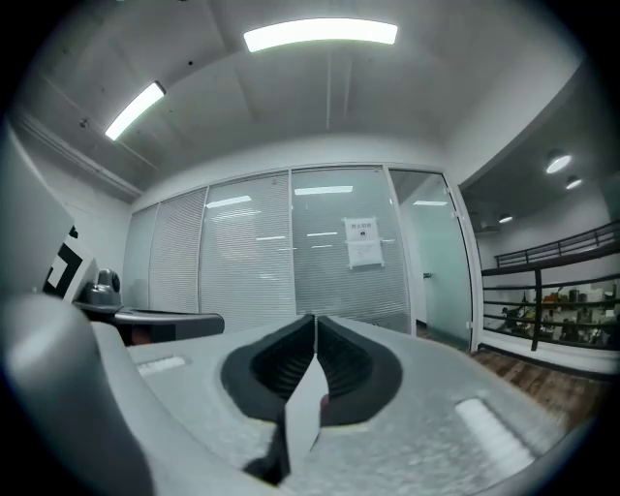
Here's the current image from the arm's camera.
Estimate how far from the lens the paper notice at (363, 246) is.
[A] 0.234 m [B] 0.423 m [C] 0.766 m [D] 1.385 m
[D] 1.385 m
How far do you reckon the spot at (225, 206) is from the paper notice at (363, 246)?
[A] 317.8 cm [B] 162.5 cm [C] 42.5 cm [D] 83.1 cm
[B] 162.5 cm
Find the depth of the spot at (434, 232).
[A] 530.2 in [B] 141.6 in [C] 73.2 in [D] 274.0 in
[C] 73.2 in
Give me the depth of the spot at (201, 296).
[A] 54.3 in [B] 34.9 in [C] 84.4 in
[A] 54.3 in
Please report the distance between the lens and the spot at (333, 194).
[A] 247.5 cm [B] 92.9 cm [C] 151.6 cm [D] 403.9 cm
[C] 151.6 cm
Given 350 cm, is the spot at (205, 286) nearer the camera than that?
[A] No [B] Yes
[B] Yes
